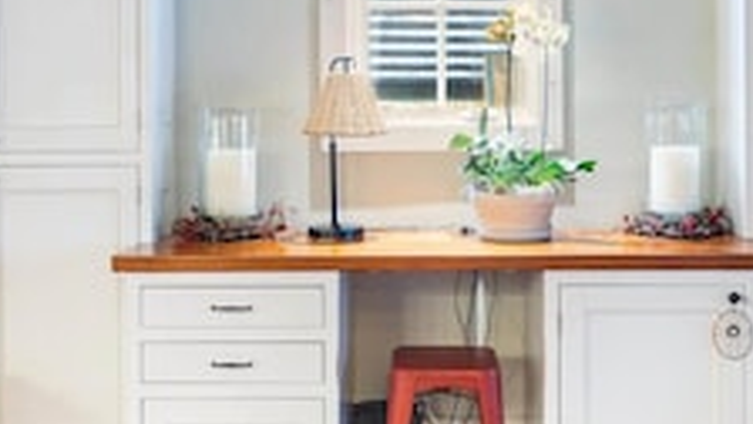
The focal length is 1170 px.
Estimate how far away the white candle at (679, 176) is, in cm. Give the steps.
Edges: (675, 144), (675, 216)
True size: about 22.6 cm
Size in pixels = 216 - 144 = 72 px
Depth = focal length * true size / size in pixels = 1170 * 22.6 / 72 = 367.2 cm
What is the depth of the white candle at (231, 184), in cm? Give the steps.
Edges: (231, 147), (231, 220)
True size: about 22.3 cm
Size in pixels = 220 - 147 = 73 px
Depth = focal length * true size / size in pixels = 1170 * 22.3 / 73 = 357.4 cm
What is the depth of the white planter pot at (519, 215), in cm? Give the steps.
Edges: (473, 218), (554, 215)
True size: about 24.0 cm
Size in pixels = sqrt((554 - 473)^2 + (218 - 215)^2) = 81 px
Depth = focal length * true size / size in pixels = 1170 * 24.0 / 81 = 346.7 cm
